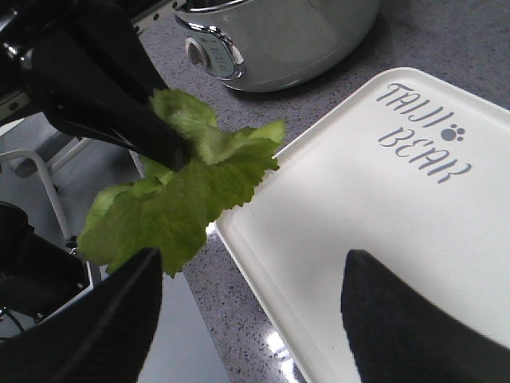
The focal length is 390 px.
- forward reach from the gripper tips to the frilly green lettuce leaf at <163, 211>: 92mm
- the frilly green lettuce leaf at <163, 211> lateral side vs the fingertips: Left
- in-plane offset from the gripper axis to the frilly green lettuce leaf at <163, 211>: Left by 48mm and down by 22mm
